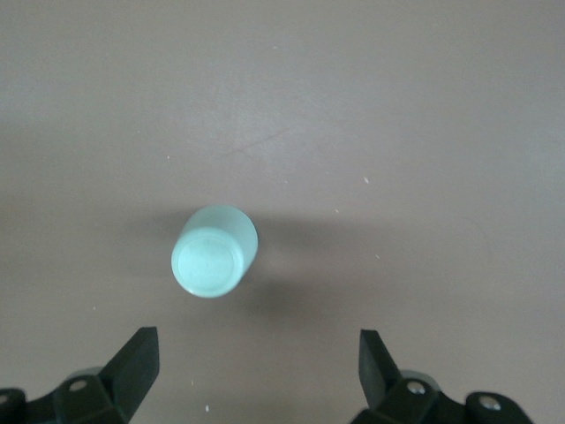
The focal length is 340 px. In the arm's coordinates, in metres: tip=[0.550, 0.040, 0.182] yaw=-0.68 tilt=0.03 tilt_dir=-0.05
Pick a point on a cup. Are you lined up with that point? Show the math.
Cup: pixel (214, 251)
Going straight down, the gripper lands at: (268, 254)
Offset right in the image ≈ -0.040 m
Offset up in the image ≈ 0.021 m
Image right, in the arm's axes = (cos(yaw), sin(yaw)) = (cos(-0.68), sin(-0.68)) = (0.778, -0.629)
Image up, in the arm's axes = (-sin(yaw), cos(yaw)) = (0.629, 0.778)
Move = offset right · image right + offset up · image up = -0.040 · (0.778, -0.629) + 0.021 · (0.629, 0.778) = (-0.018, 0.041) m
Goal = tip + move = (0.550, 0.040) + (-0.018, 0.041) = (0.532, 0.081) m
Length of the move = √((-0.018)² + 0.041²) = 0.045 m
Lined up (within 0.02 m)? 0.045 ≥ 0.02, so no
